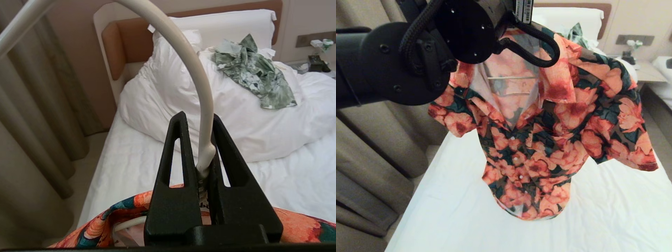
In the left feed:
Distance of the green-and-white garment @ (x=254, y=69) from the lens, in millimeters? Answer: Approximately 945 millimeters.
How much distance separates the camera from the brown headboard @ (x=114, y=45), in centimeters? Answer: I'd say 147.5 centimeters.
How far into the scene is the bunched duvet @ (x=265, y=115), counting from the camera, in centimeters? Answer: 93.8 centimeters, roughly.
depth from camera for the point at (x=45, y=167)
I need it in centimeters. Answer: 164.6 centimeters or so.
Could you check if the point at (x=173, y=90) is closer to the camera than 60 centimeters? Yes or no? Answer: no
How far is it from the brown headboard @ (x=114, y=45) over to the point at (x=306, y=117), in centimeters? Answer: Roughly 116.7 centimeters.
